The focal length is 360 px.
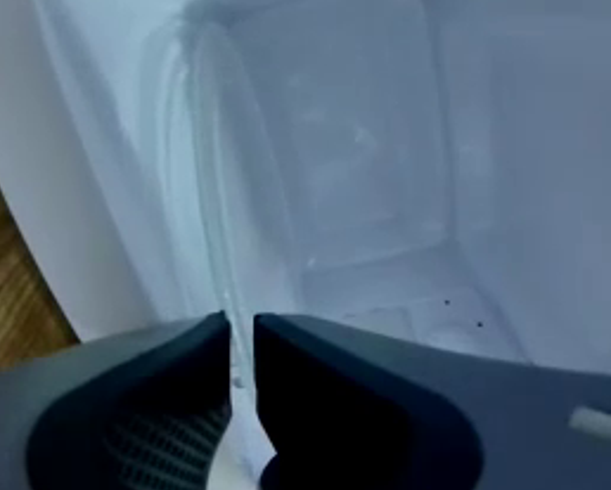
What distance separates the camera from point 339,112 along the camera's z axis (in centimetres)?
32.0

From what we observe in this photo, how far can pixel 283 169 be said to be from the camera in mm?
336

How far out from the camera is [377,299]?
1.190ft

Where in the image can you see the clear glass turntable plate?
(209, 162)

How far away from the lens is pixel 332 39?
284mm

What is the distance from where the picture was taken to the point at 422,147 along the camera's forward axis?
34.9cm

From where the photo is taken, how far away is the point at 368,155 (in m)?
0.343

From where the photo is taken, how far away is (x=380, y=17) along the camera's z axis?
27.9 cm

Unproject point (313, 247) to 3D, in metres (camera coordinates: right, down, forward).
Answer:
(0.009, 0.003, 0.380)

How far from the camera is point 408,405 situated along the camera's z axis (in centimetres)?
6.8

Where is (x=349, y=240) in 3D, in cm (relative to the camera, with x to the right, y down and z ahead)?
(4.5, -0.4, 37.9)
